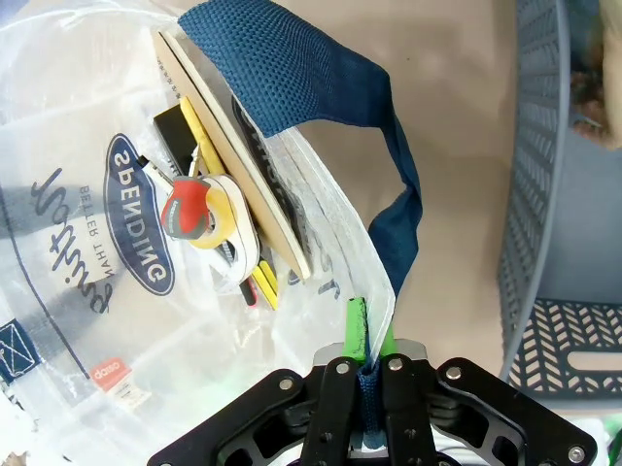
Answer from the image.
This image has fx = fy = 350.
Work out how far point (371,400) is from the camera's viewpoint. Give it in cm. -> Roughly 10.0 cm from the viewpoint.
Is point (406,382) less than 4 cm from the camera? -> No.
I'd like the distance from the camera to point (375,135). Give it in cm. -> It's about 27.8 cm away.
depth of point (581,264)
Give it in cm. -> About 24.0 cm from the camera.
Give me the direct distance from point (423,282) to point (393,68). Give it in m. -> roughly 0.187 m
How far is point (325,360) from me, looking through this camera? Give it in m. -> Point (325,360) sits about 0.114 m away.
